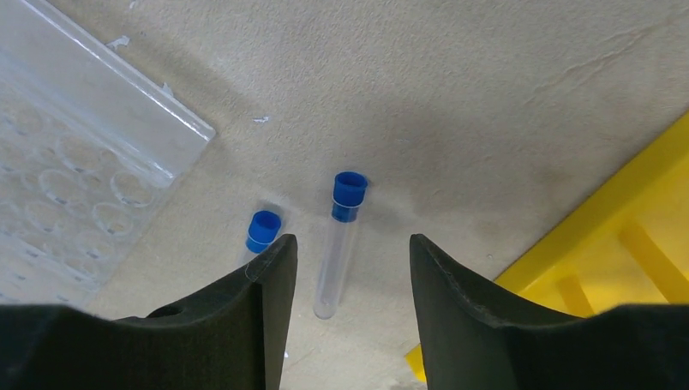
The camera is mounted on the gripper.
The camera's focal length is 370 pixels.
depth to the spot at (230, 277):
3.9 inches
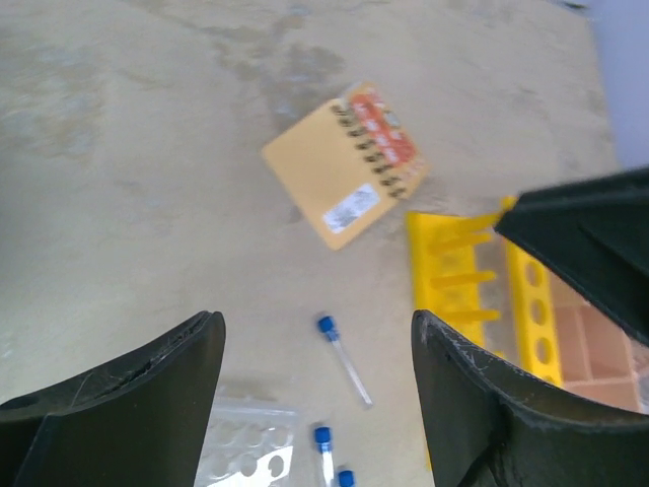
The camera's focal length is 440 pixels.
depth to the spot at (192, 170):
12.8 inches
